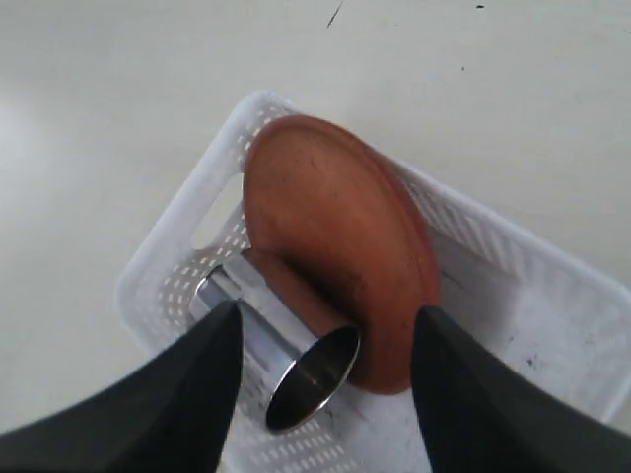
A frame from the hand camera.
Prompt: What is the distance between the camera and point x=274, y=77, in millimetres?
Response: 382 millimetres

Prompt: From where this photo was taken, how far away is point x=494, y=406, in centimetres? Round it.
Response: 7 centimetres

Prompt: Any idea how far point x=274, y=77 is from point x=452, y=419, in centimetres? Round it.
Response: 33 centimetres

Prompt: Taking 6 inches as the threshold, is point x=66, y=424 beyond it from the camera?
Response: No

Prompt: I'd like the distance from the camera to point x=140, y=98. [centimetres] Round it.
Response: 45 centimetres

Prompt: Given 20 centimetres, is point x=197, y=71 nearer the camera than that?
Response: No

